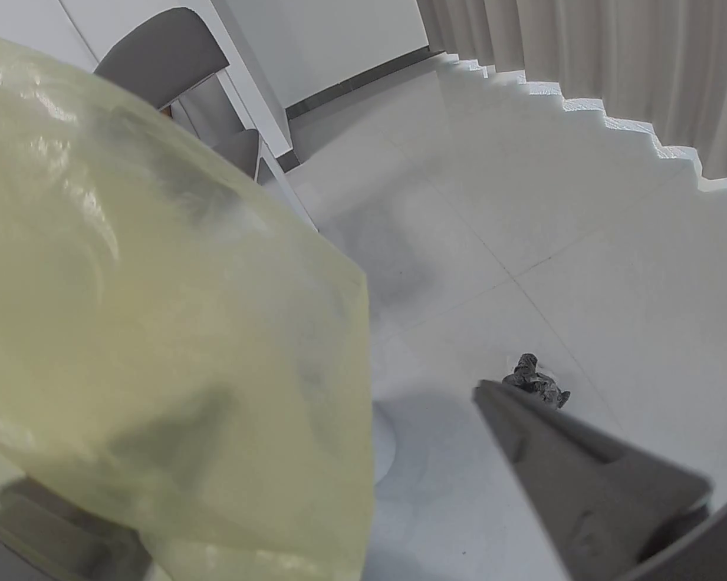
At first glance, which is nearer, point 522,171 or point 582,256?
point 582,256

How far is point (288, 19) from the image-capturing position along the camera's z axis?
134.0 centimetres

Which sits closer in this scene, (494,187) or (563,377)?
(563,377)

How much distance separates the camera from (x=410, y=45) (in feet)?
5.36

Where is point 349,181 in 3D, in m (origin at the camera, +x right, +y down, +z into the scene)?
(-0.056, -0.431, 1.162)

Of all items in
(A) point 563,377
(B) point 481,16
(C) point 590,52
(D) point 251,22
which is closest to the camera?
(A) point 563,377

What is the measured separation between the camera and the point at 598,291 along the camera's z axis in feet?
1.93

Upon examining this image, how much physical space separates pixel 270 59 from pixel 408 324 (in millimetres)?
1821

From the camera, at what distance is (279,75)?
1.59 m

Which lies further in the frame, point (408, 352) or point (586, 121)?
point (586, 121)

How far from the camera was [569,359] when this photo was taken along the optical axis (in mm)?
549

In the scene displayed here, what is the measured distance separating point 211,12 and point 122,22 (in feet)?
3.10

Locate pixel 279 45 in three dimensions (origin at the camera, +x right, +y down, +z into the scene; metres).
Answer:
(-0.514, -1.483, 1.447)

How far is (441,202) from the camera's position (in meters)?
0.91

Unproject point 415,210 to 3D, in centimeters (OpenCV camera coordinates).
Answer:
(16.6, -25.2, 93.6)

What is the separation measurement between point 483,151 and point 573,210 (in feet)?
1.37

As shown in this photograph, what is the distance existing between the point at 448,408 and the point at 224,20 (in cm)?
163.3

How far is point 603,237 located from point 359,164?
0.94 meters

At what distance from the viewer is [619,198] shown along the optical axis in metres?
0.67

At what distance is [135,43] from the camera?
1.492 feet

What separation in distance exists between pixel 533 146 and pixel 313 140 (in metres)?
1.12

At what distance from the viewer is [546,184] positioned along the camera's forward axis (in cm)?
79.6

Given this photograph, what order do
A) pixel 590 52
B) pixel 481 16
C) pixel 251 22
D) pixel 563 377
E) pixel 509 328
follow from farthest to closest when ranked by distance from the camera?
1. pixel 251 22
2. pixel 481 16
3. pixel 590 52
4. pixel 509 328
5. pixel 563 377
